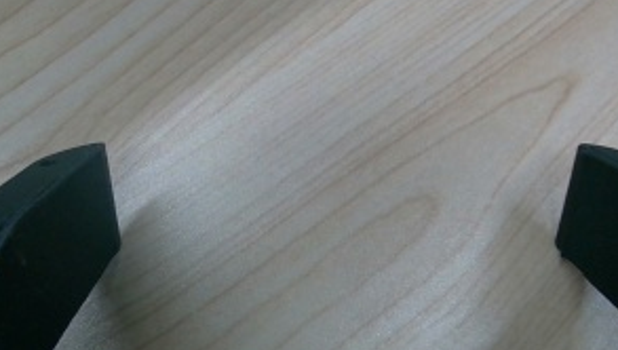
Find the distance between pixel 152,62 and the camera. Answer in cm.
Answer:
It's 15.7 cm away.
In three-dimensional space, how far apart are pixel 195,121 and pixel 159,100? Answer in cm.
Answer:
Best guess: 1.5 cm.
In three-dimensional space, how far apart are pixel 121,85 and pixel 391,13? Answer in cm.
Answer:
About 9.9 cm apart.
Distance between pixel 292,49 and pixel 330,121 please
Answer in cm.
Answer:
Close to 3.1 cm.
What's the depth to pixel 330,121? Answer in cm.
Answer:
The camera is 14.9 cm from pixel 330,121.
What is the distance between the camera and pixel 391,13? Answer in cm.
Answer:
Somewhere near 16.7 cm.
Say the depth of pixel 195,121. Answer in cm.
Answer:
Looks like 14.8 cm.
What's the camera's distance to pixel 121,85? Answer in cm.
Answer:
15.2 cm from the camera.
